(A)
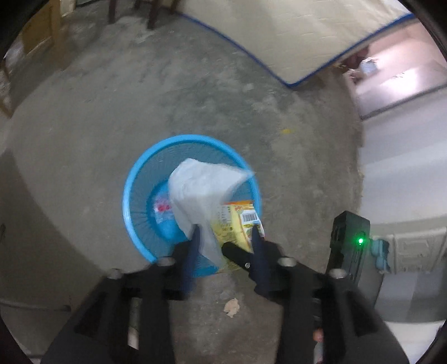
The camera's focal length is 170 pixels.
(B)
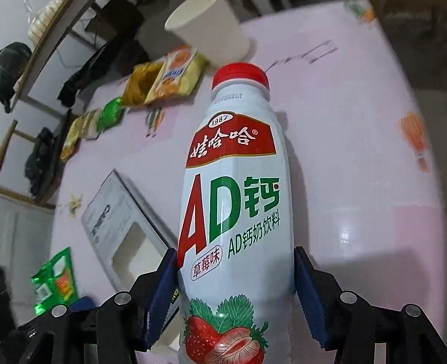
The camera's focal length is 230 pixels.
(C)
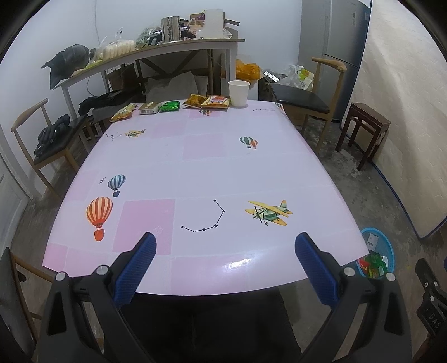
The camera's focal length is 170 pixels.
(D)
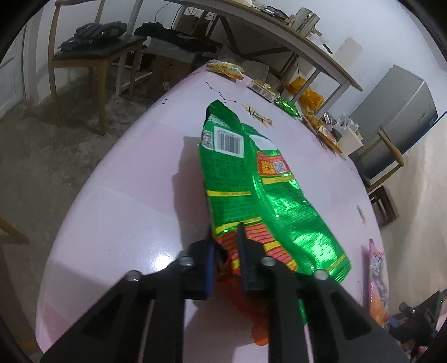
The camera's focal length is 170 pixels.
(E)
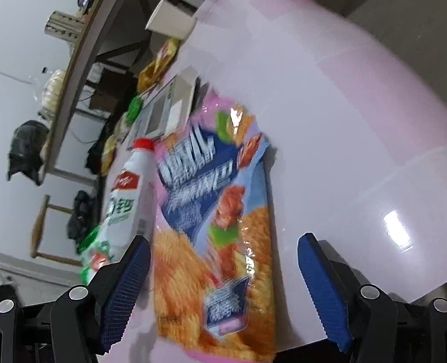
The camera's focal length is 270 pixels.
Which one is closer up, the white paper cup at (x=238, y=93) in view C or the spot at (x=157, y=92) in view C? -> The white paper cup at (x=238, y=93) in view C
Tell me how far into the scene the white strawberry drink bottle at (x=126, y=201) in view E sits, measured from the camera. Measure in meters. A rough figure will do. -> 0.27 m
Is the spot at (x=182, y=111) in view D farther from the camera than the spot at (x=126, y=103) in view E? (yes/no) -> No
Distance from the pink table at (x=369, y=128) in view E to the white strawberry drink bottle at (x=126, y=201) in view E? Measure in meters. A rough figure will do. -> 0.24 m
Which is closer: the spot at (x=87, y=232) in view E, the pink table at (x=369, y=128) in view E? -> The pink table at (x=369, y=128) in view E
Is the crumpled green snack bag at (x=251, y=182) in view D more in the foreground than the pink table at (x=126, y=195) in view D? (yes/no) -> No
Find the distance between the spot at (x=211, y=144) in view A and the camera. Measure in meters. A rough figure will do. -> 0.32 m
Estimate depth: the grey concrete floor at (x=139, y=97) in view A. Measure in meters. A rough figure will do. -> 0.45 m
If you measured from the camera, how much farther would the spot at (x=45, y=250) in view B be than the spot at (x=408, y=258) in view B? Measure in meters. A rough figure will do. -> 1.18 m
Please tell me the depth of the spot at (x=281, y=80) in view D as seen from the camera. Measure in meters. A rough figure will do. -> 1.11 m
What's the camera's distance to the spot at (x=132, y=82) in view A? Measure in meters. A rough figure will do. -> 0.45 m
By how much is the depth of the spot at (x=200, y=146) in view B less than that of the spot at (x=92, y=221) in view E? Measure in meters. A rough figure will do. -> 0.95 m
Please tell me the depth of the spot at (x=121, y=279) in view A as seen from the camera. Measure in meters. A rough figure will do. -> 0.07 m
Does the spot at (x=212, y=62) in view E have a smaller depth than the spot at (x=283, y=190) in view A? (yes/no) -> Yes
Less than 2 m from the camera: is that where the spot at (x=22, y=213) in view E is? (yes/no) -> Yes
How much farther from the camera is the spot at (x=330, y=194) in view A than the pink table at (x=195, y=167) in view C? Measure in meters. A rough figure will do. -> 0.52 m
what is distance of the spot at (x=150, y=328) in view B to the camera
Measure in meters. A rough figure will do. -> 0.07 m
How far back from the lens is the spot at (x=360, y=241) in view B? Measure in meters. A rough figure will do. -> 0.12 m
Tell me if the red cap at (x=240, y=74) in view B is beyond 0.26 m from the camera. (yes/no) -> No
